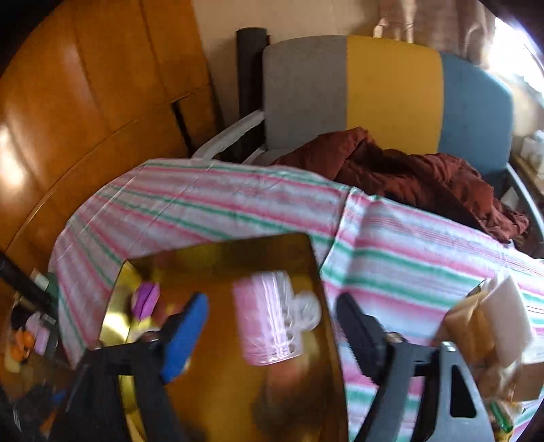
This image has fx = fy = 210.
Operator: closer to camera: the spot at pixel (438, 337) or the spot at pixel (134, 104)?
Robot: The spot at pixel (438, 337)
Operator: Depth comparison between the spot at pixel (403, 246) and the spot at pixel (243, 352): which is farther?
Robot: The spot at pixel (403, 246)
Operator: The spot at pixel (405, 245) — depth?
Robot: Approx. 262 millimeters
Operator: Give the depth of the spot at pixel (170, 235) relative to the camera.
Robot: Approx. 358 millimeters
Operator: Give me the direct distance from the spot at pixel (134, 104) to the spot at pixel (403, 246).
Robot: Approx. 1147 millimeters
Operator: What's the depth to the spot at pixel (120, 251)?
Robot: Approx. 359 millimeters
